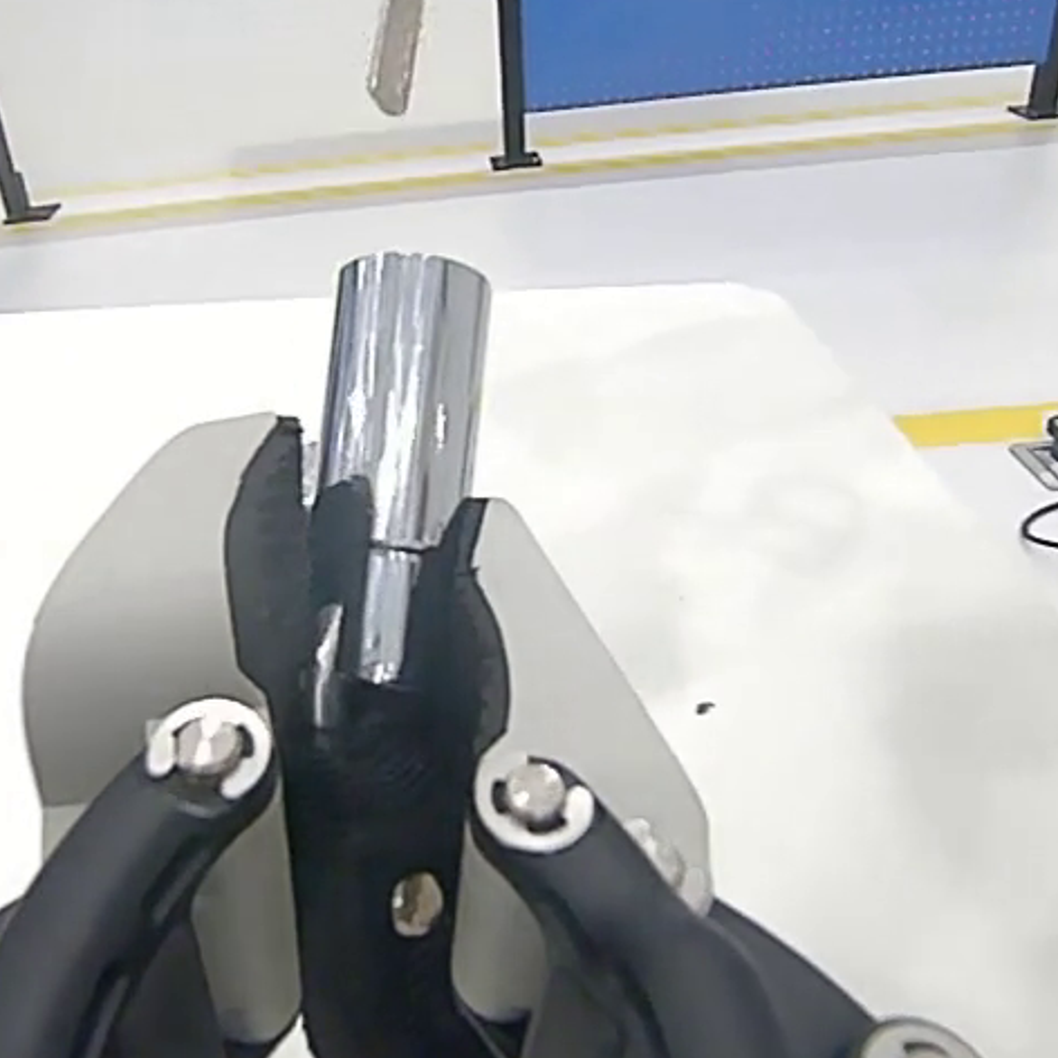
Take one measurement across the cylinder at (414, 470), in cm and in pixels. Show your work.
Real size ≈ 1.7 cm
Opposite edges: (322, 461), (472, 476)
Apparent size = sqrt((472 - 322)^2 + (476 - 461)^2) = 151 px
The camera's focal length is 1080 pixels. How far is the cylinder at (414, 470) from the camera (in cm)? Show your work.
Distance = focal length * real size / apparent size = 1080 * 1.7 / 151 = 12.2 cm
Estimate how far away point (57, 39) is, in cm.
290.2
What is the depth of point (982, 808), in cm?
28.6
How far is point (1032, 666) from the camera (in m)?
0.332
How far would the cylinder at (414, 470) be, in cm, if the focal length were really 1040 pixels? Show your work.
Distance = focal length * real size / apparent size = 1040 * 1.7 / 151 = 11.7 cm
